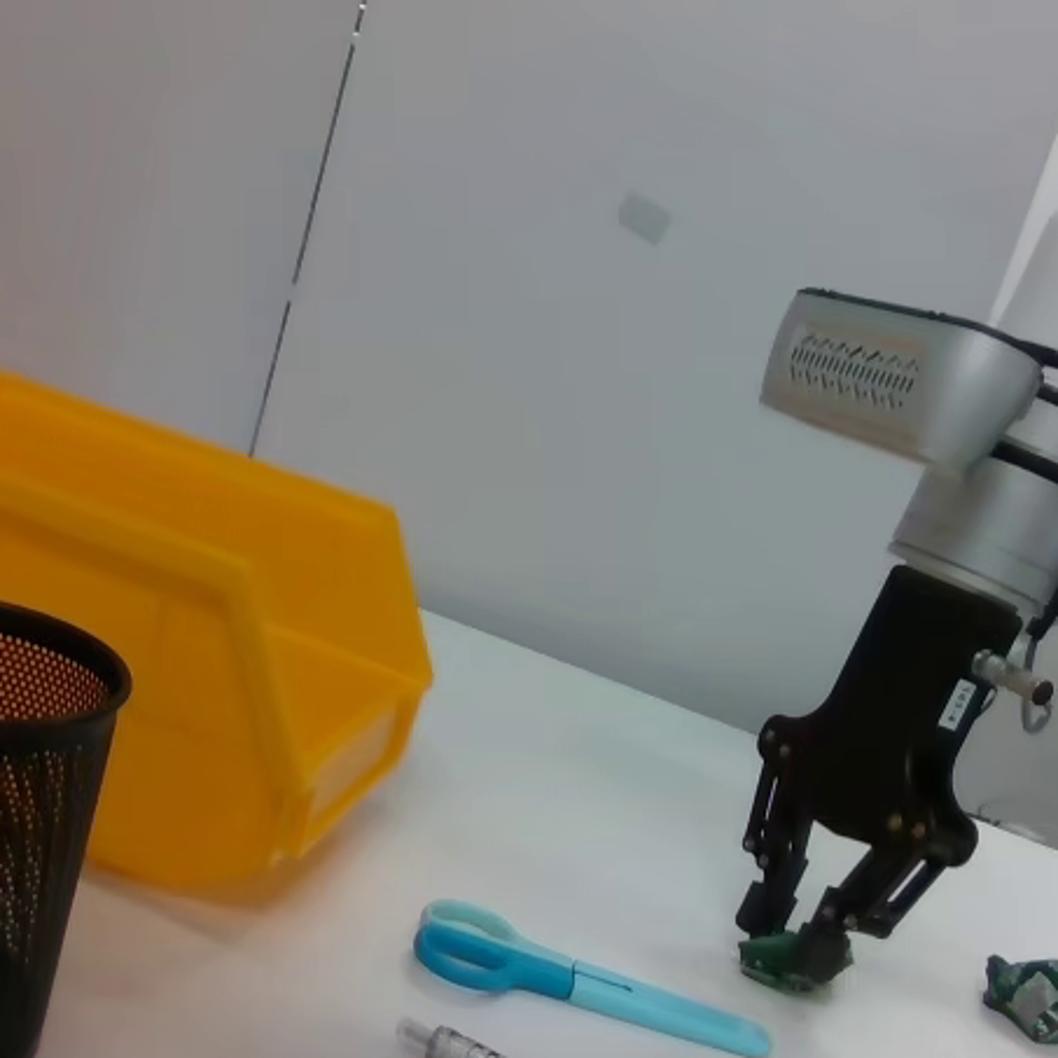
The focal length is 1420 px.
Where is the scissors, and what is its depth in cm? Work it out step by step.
Position in the image: (465, 944)
Edge pixels: (420, 926), (747, 1057)
Size in the image = √((747 - 420)² + (1057 - 926)²) = 352 px
Actual size ≈ 11.6 cm
Depth = focal length · actual size / size in the image = 1420 · 11.6 / 352 = 46.8 cm
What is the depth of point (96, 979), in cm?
41.4
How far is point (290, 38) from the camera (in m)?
0.77
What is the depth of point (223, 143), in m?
0.74
